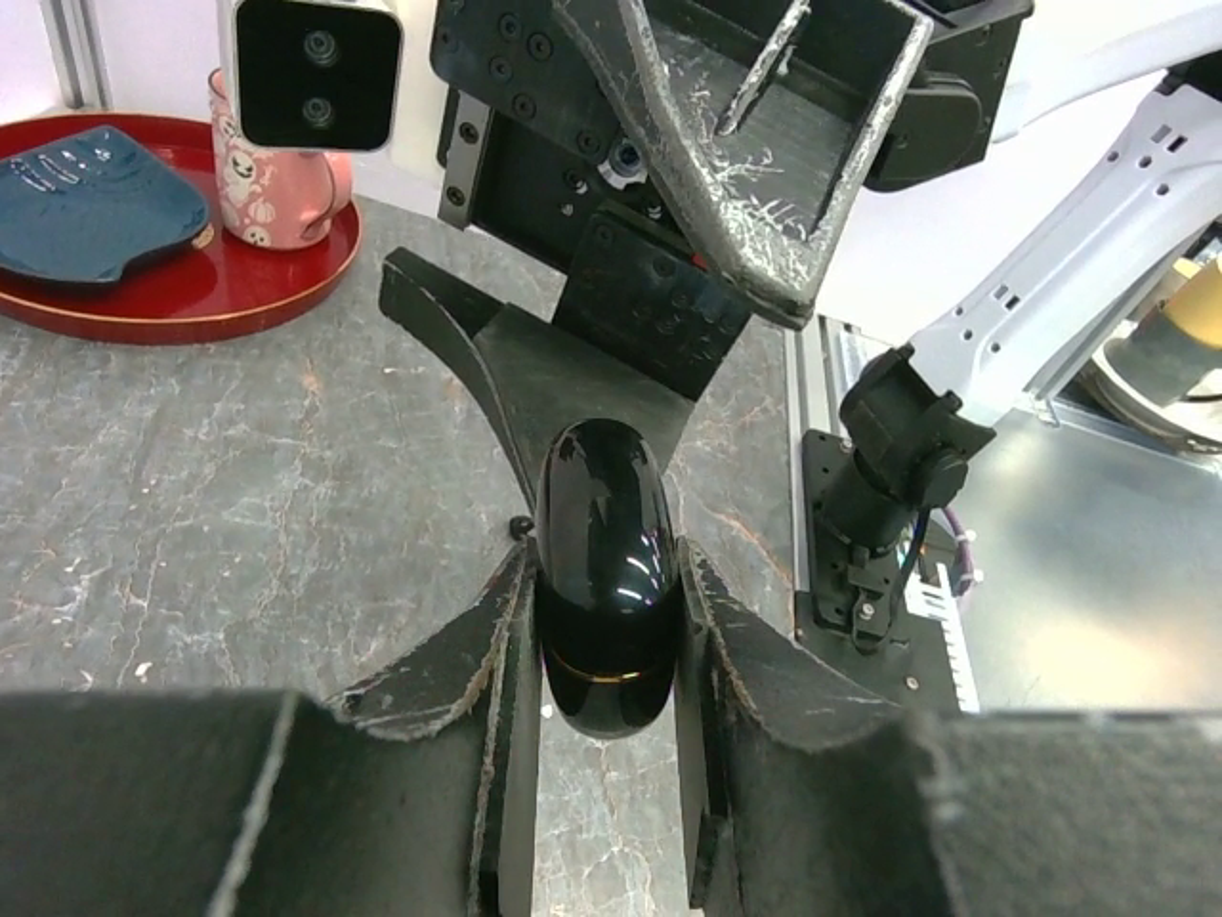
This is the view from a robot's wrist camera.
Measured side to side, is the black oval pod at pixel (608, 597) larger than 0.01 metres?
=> yep
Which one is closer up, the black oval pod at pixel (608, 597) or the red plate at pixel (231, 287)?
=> the black oval pod
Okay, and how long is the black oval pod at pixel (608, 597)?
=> 0.053 metres
